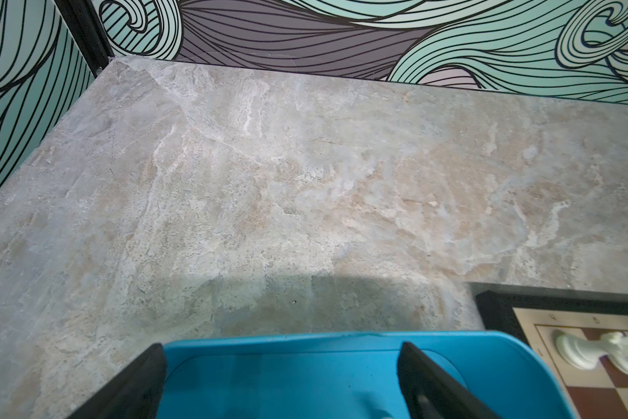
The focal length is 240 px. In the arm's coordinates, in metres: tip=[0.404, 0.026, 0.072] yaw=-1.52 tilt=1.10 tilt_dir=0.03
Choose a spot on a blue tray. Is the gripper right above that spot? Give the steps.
Blue tray: pixel (318, 377)
Where the gripper would land: (274, 372)
Error right in the picture ~ 0.027 m
Error up in the picture ~ -0.002 m
Picture right, in the arm's axes = (cos(yaw), sin(yaw)) = (cos(-1.52), sin(-1.52)) = (0.051, -0.999)
Picture up, in the arm's axes = (-sin(yaw), cos(yaw)) = (0.999, 0.051)
Move = error right * picture right + error up * picture up = 0.027 * (0.051, -0.999) + (-0.002) * (0.999, 0.051) = (-0.001, -0.027) m
Target = tip + move = (0.404, 0.026) + (-0.001, -0.027) = (0.403, -0.001) m
Length of the move = sqrt((-0.001)**2 + (-0.027)**2) = 0.027 m
Lined up (within 0.02 m)? 0.027 >= 0.02, so no
